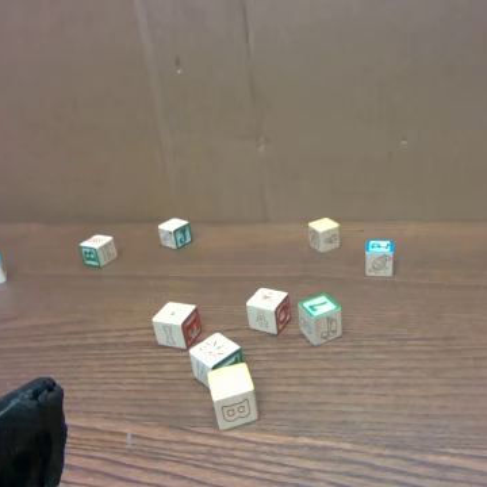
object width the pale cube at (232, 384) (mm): 29
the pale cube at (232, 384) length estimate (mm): 42
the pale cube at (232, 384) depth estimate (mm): 313
